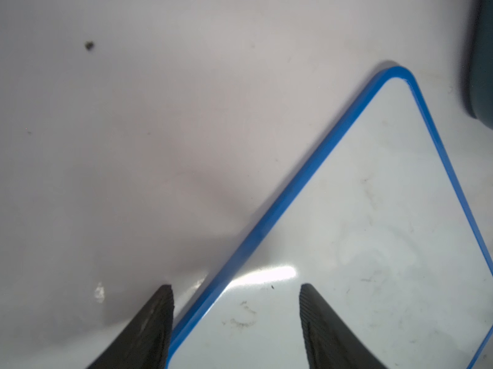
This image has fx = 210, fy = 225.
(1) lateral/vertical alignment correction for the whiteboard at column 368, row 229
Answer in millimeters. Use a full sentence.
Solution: Pointing the fingers straight at the whiteboard calls for a shift of 84 millimetres to the right and 2 millimetres up.
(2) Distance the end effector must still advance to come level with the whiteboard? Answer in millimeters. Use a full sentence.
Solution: The gripper's remaining advance to be level with the whiteboard is 42 millimetres.
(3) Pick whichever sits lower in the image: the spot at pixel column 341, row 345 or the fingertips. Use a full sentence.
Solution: In the image, the spot at pixel column 341, row 345 appears lower than the fingertips.
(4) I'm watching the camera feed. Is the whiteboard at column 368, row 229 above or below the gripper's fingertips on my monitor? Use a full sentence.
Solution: The whiteboard at column 368, row 229 appears above the gripper's fingertips in the 2D image.
